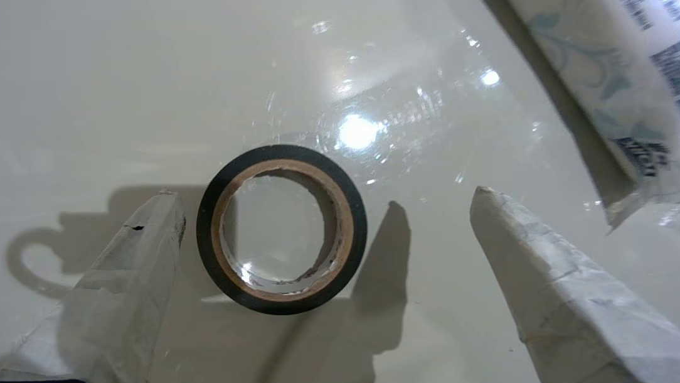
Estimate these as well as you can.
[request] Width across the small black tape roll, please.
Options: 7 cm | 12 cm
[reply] 7 cm
